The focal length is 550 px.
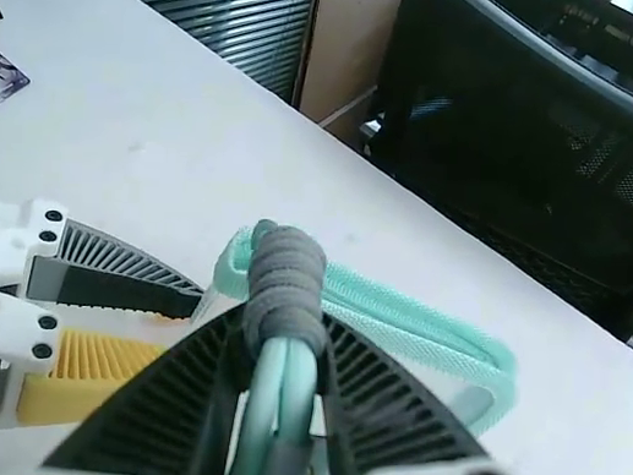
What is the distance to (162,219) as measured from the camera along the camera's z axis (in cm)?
46.2

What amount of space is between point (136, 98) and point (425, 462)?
1.785 feet

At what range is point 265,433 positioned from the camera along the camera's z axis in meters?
0.099

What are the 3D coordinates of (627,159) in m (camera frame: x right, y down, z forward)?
(0.301, -0.075, 0.540)

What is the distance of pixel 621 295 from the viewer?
2.153 feet

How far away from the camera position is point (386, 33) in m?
1.332

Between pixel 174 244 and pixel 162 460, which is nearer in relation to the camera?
pixel 162 460

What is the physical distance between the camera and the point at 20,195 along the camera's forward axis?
0.436m

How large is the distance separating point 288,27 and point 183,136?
0.788 metres

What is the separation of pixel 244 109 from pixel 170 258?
22.5 centimetres

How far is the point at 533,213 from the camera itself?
66.6cm

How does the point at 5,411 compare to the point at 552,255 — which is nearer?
the point at 5,411

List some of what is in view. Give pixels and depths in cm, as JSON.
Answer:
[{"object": "black chair", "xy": [543, 145], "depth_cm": 60.4}]

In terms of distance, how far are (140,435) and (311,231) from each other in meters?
0.422

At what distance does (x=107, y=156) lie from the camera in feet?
1.617

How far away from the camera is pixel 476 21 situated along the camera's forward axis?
56.2cm

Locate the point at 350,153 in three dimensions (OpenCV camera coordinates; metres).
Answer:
(0.037, -0.092, 0.601)

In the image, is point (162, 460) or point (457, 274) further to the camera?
point (457, 274)
